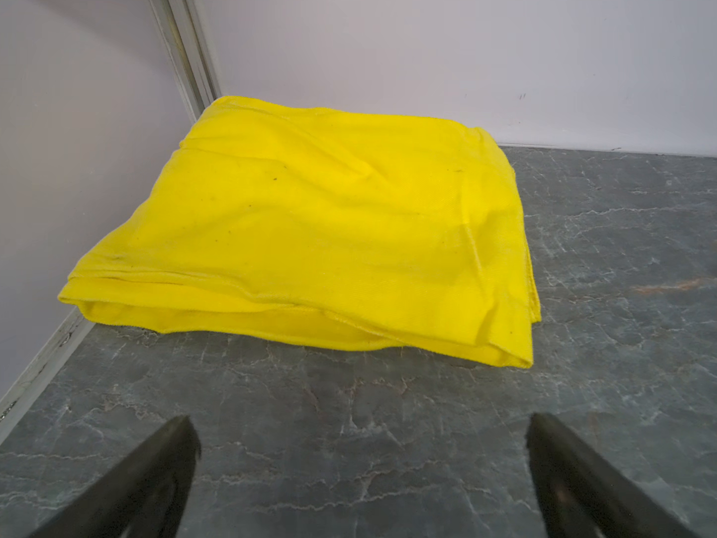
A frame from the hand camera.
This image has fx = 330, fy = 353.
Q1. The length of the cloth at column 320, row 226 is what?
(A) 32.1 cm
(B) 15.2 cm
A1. (A)

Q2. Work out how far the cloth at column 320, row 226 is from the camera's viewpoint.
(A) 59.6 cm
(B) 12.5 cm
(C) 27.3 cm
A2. (C)

